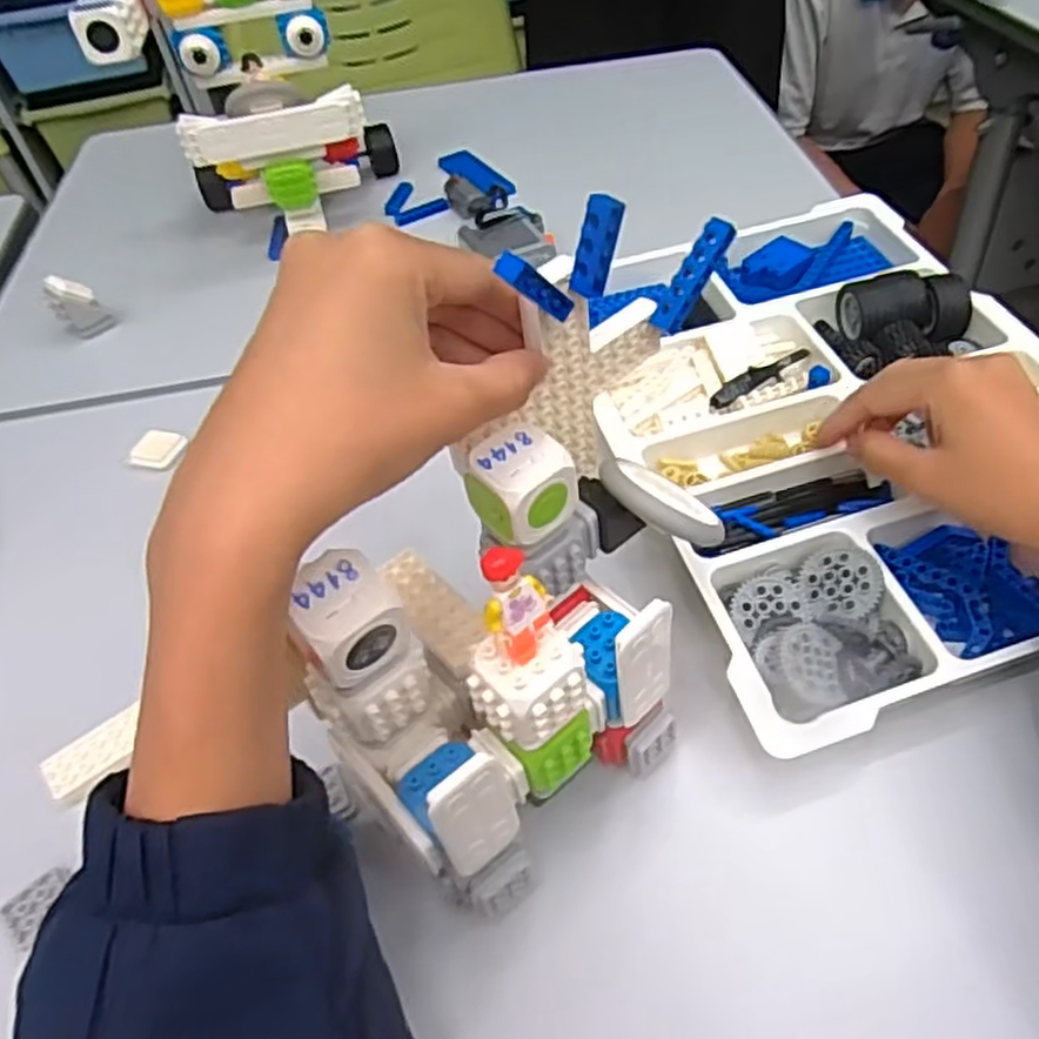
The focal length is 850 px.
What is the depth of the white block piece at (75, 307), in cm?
62.0
